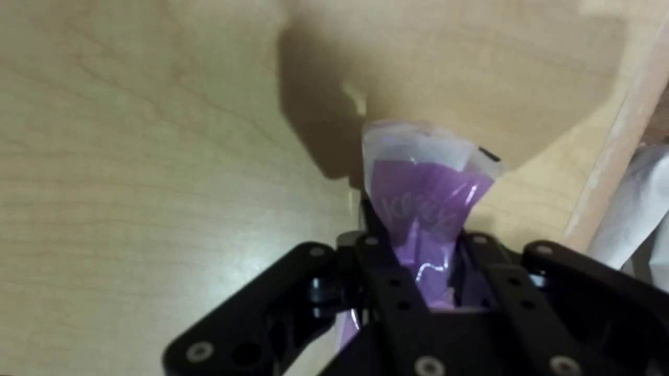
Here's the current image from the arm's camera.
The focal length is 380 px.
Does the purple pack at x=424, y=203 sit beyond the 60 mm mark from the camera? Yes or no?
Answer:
yes
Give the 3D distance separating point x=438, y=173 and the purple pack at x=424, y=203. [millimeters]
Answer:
12
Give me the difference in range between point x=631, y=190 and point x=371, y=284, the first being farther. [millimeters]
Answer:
178
